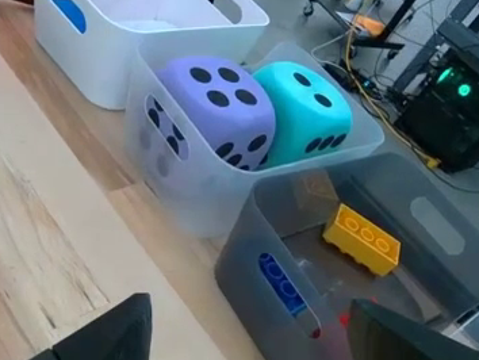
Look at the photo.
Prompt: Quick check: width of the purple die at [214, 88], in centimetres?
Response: That'd be about 9.1 cm.

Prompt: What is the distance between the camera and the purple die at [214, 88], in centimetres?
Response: About 31.2 cm.

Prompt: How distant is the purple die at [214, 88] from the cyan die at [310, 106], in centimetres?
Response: 8.5 cm or so.

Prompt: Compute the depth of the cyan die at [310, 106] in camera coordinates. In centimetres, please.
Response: About 34.9 cm.

